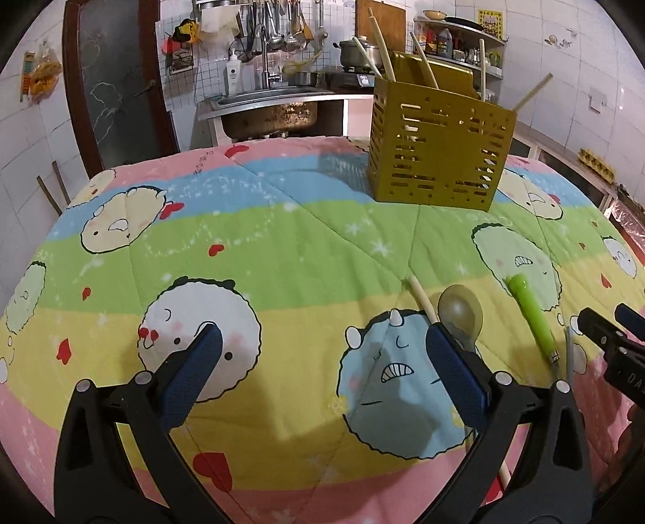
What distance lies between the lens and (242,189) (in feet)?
0.88

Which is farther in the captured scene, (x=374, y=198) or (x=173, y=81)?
(x=173, y=81)

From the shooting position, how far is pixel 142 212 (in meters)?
0.25

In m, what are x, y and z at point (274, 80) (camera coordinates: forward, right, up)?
(1.158, -0.276, 1.020)

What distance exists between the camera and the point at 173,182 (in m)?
0.30

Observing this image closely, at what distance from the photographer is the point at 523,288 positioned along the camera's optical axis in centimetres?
15.9

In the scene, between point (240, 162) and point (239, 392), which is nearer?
point (239, 392)

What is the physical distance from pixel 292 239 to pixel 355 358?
11.4 centimetres

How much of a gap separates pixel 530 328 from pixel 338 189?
0.24 meters

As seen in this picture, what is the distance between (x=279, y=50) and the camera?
3.370ft

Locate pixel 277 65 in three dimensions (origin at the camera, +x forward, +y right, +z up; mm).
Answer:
(1114, -258, 1106)

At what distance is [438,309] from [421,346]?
0.099 feet

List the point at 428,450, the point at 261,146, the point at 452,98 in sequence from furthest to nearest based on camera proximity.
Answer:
the point at 261,146 → the point at 452,98 → the point at 428,450

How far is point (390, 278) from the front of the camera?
0.18 metres

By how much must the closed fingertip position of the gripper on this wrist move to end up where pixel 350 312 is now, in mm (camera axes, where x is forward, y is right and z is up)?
(31, 19, -2)

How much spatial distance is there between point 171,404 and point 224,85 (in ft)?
5.08

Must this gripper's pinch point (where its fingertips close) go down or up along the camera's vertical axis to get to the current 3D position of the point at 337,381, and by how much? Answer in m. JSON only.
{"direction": "down", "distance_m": 0.036}

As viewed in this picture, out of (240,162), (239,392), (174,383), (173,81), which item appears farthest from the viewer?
(173,81)

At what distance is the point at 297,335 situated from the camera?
0.15 m

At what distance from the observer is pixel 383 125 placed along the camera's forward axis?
0.21 metres

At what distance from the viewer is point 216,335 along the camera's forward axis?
105 millimetres

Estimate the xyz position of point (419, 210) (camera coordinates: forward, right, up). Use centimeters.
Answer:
(24.7, 10.3, 4.9)

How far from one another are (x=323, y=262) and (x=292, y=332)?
63 mm

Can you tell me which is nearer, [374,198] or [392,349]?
[392,349]

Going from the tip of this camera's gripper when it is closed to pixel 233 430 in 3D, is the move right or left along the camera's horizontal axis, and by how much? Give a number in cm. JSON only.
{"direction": "left", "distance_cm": 4.8}

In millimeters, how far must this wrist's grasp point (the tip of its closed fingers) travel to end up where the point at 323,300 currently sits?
39

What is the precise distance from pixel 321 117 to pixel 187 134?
0.81m
